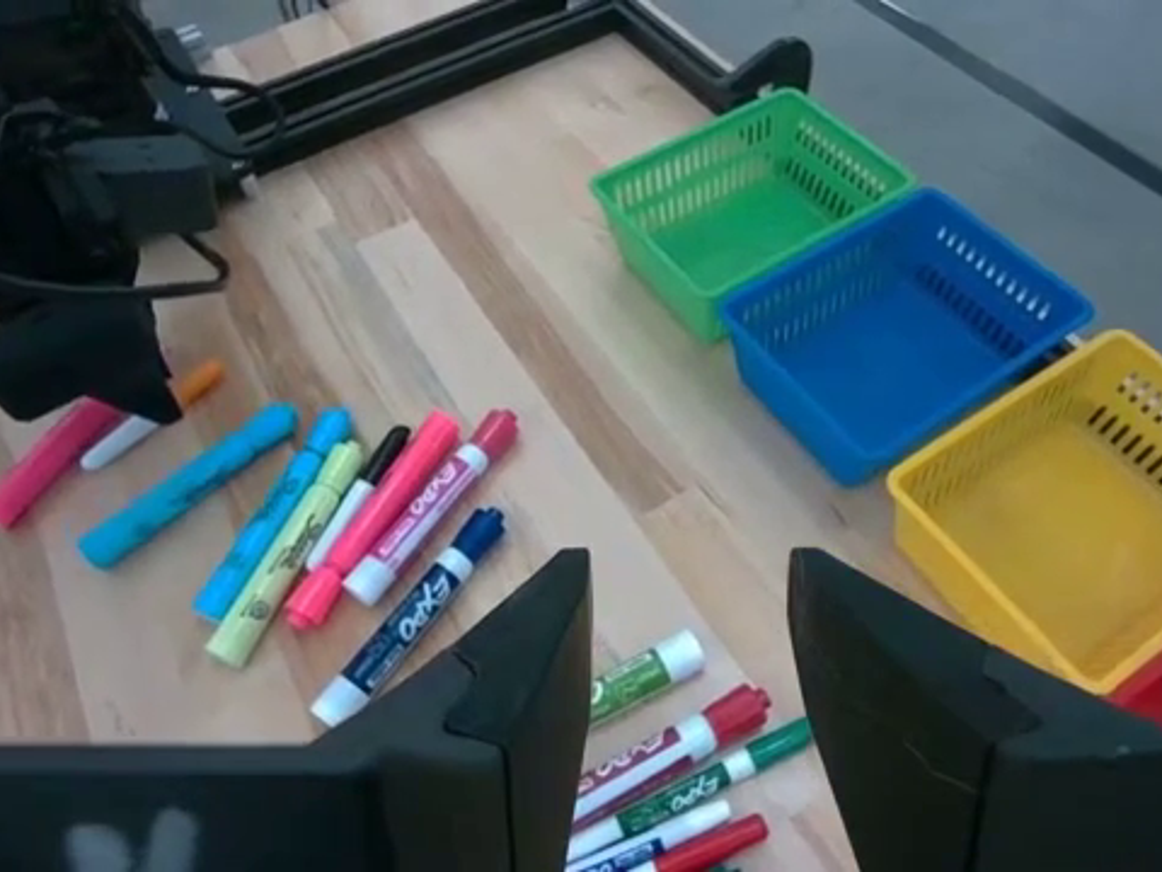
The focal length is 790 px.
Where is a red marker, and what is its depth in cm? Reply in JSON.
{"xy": [308, 606], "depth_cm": 36.2}
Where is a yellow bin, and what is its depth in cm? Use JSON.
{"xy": [1100, 505], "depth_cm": 38.2}
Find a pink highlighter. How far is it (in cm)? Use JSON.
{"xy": [8, 497], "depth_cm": 40.2}
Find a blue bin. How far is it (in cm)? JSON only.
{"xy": [899, 323], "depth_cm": 45.0}
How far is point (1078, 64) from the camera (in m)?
1.992
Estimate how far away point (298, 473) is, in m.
0.400
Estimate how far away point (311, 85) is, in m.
0.577
